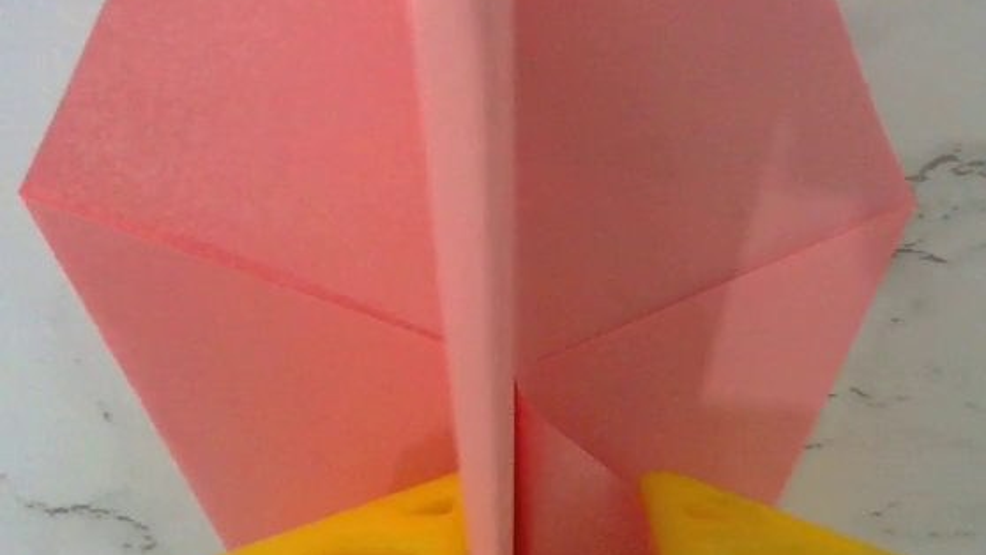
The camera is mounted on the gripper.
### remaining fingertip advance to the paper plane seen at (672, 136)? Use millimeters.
16

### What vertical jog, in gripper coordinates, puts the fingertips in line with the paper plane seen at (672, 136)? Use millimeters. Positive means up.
47

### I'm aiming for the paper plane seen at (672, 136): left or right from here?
right

